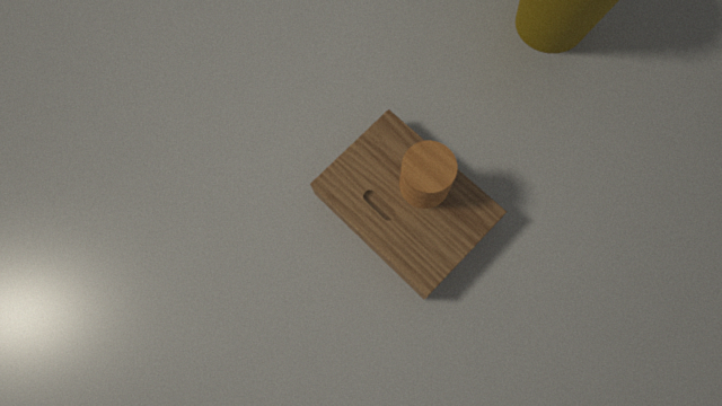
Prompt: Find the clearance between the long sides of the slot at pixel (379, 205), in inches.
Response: 0.3

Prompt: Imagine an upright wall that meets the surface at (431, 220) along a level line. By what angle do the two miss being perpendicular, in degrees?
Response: 0

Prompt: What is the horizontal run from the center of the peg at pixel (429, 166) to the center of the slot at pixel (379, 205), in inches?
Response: 1.1

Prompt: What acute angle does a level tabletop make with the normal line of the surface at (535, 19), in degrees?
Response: 7

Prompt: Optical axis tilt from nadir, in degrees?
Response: 16

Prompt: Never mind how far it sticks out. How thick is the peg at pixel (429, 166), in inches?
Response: 1.1

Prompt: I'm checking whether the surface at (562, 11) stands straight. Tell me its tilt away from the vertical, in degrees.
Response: 7

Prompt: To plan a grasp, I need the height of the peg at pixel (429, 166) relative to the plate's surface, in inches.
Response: 1.2

